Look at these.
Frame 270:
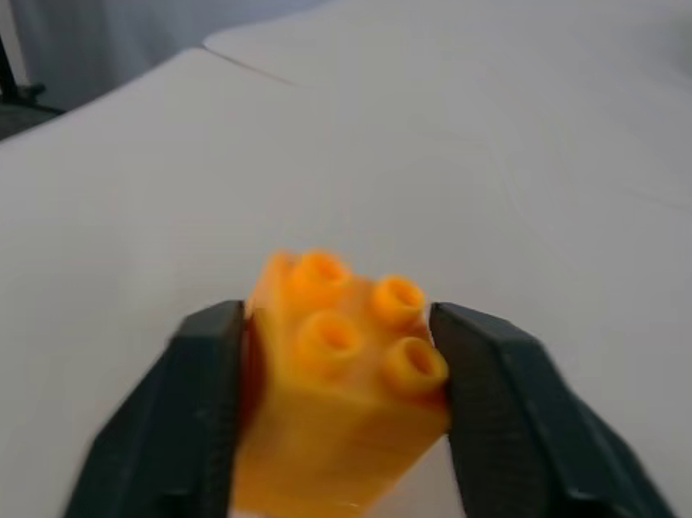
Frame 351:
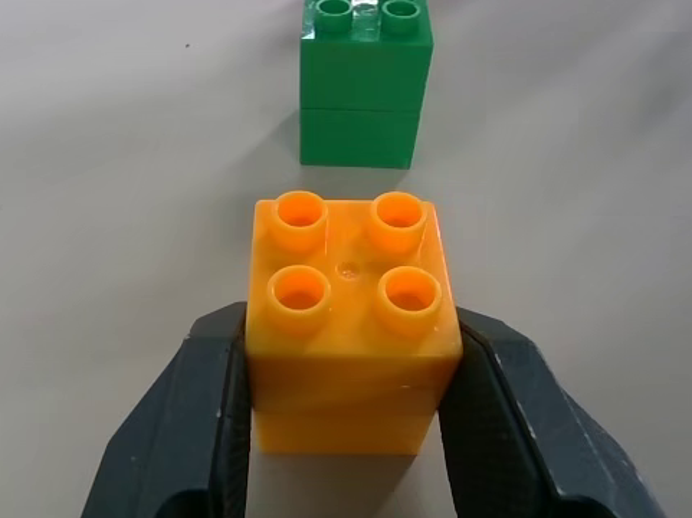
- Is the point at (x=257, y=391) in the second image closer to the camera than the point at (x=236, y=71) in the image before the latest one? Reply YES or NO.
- YES
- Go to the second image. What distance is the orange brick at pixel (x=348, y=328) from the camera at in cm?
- 8.2 centimetres
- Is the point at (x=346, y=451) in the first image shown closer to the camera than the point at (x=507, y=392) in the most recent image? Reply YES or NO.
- NO
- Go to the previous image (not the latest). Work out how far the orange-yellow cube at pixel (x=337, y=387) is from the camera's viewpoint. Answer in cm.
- 8.4 centimetres
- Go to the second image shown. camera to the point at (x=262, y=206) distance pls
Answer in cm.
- 9.4 centimetres
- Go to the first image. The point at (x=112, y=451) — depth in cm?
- 6.4 centimetres
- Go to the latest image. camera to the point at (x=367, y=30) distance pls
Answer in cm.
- 14.1 centimetres
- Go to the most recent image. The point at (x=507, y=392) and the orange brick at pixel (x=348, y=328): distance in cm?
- 2.3 centimetres
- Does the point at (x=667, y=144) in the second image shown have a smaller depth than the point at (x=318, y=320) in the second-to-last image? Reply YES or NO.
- NO
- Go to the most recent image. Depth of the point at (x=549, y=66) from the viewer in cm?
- 19.4 centimetres
